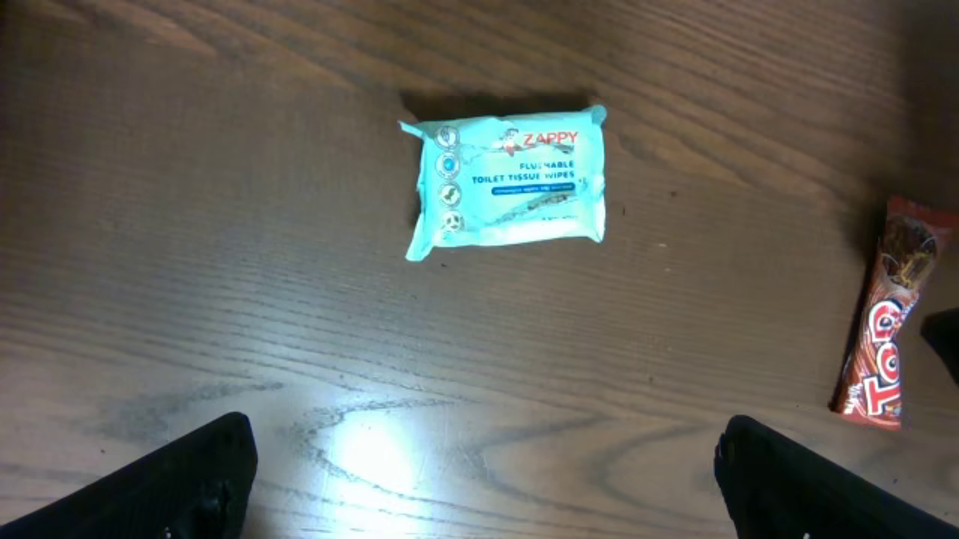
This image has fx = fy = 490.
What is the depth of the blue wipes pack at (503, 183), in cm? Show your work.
Actual span ≈ 10.8 cm
Edges: (419, 191), (602, 175)
Apparent span = √((602 - 419)² + (191 - 175)²) = 184 px
Depth = focal length · actual span / apparent span = 490 · 10.8 / 184 = 28.8 cm
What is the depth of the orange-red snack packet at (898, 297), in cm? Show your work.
Actual span ≈ 18.2 cm
Edges: (862, 422), (925, 206)
Apparent span = √((925 - 862)² + (422 - 206)²) = 225 px
Depth = focal length · actual span / apparent span = 490 · 18.2 / 225 = 39.6 cm
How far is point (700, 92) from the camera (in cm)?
32.4
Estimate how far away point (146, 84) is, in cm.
25.6
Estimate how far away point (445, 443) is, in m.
0.328
